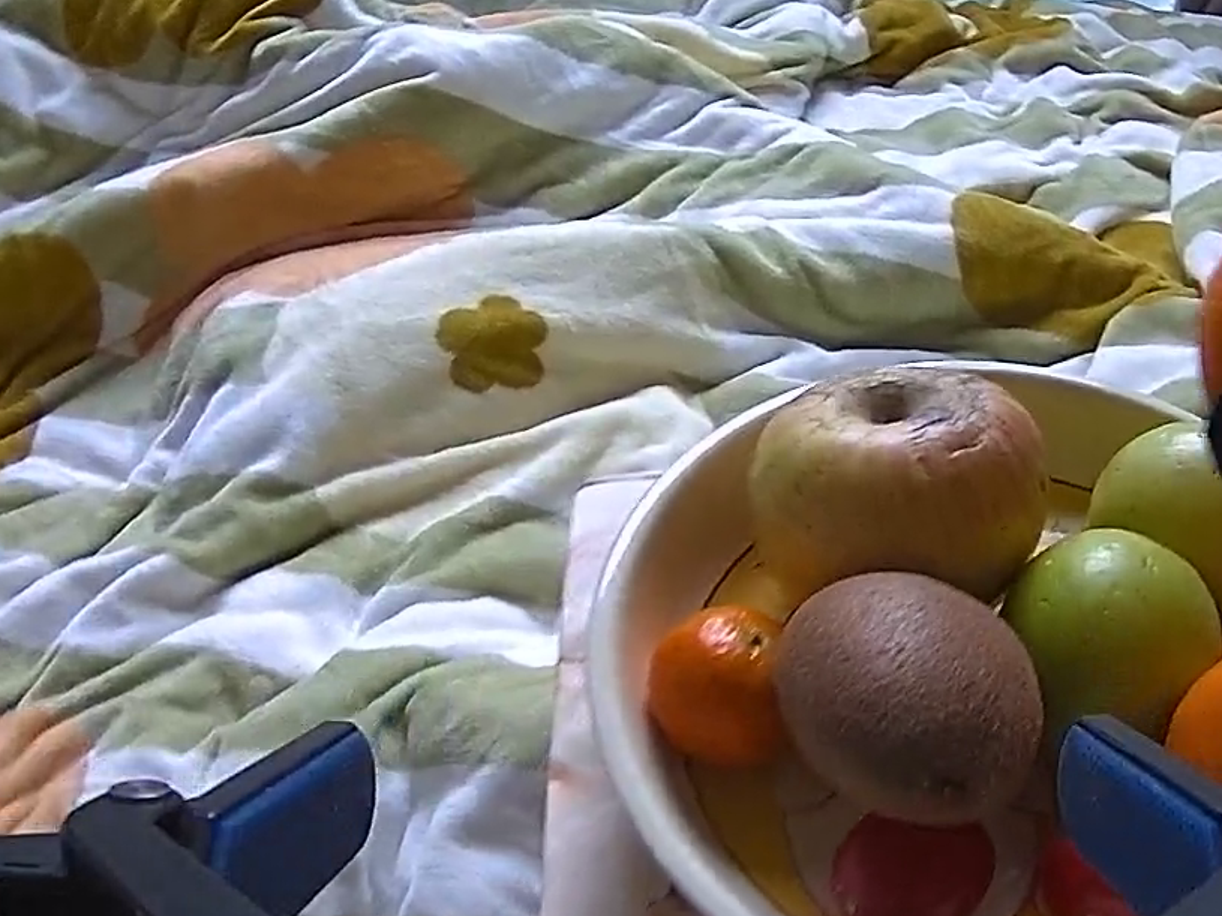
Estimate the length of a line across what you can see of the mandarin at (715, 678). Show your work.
True span ≈ 3.5 cm
Endpoints: (715, 606), (715, 766)
Span in the image = 766 − 606 = 160 px
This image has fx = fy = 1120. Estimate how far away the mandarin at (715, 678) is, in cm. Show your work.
Distance = focal length × true span ÷ span in the image = 1120 × 3.5 ÷ 160 = 24.5 cm
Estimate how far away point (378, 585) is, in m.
0.552
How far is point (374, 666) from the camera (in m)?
0.484
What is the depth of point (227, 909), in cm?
7.6
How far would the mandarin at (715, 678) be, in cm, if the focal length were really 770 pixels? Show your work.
Distance = focal length × true span ÷ span in the image = 770 × 3.5 ÷ 160 = 16.8 cm
